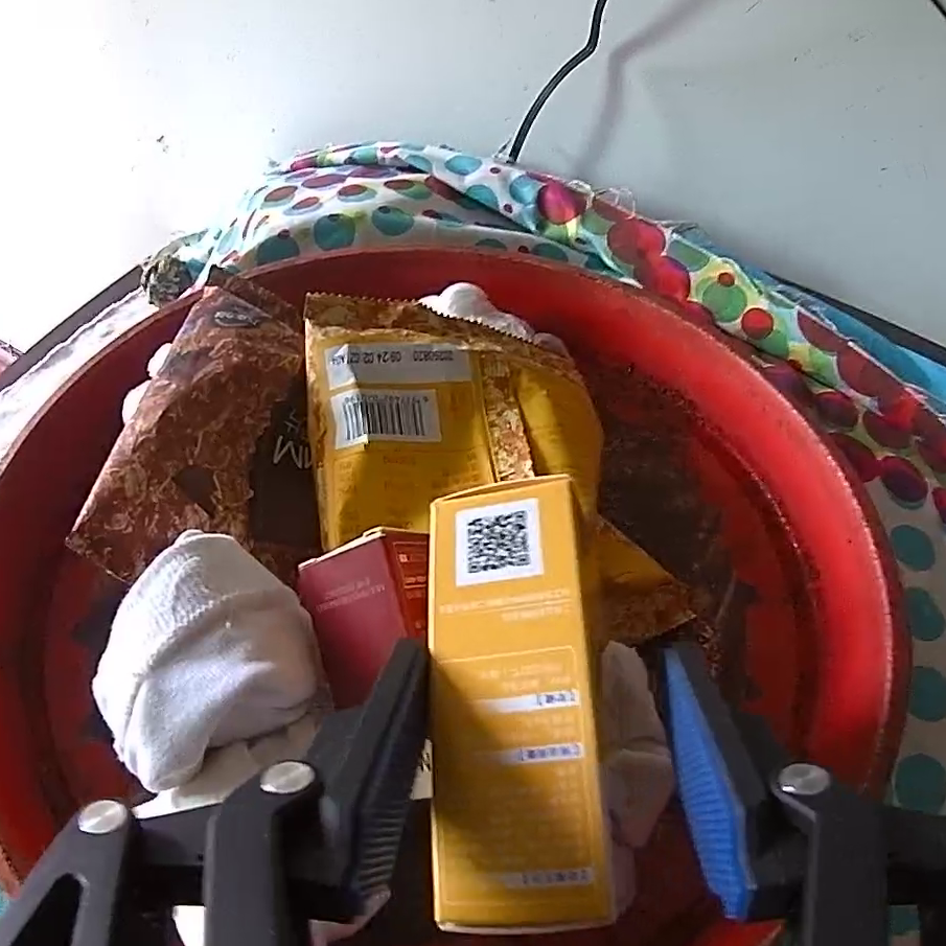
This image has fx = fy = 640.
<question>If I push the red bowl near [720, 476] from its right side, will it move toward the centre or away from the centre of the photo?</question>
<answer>Toward the centre</answer>
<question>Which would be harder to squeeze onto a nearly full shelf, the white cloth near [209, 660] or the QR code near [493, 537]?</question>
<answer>The white cloth</answer>
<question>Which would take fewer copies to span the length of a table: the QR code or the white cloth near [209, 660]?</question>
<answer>The white cloth</answer>
